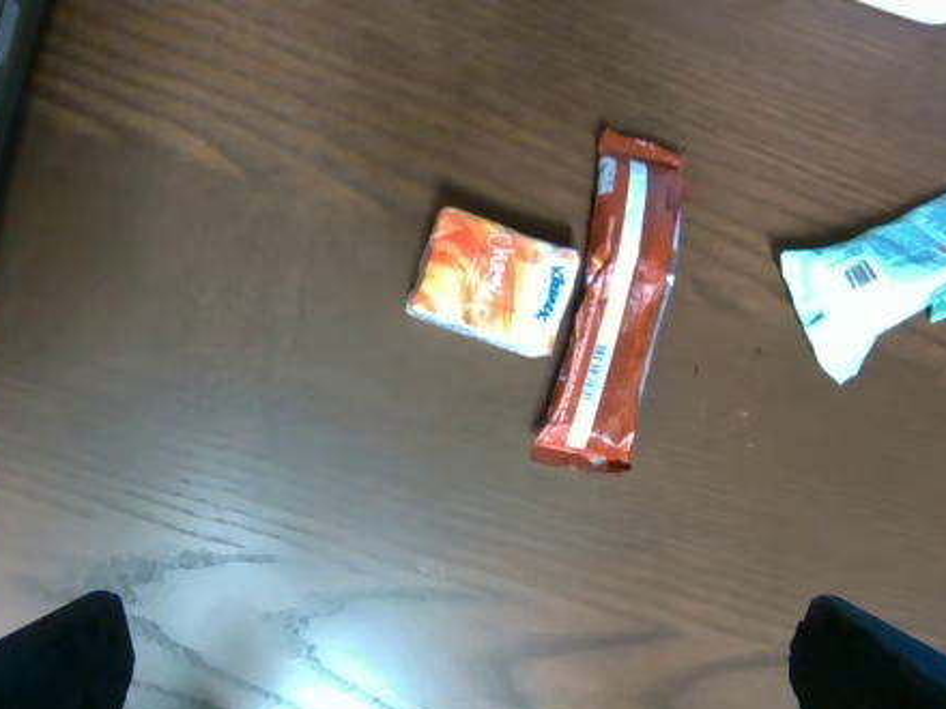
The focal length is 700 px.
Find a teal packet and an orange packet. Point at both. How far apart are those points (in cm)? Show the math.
Teal packet: pixel (912, 267), depth ~ 36.5 cm
Orange packet: pixel (588, 432), depth ~ 34.9 cm
Offset in the image plane ~ 19.5 cm
Depth offset = 36.5 - 34.9 = 1.6 cm
Distance = sqrt(offset in the image plane**2 + depth offset**2) = sqrt(19.5**2 + 1.6**2) = 19.6 cm
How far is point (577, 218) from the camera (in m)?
0.37
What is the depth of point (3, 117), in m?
0.31
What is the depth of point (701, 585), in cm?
39.1
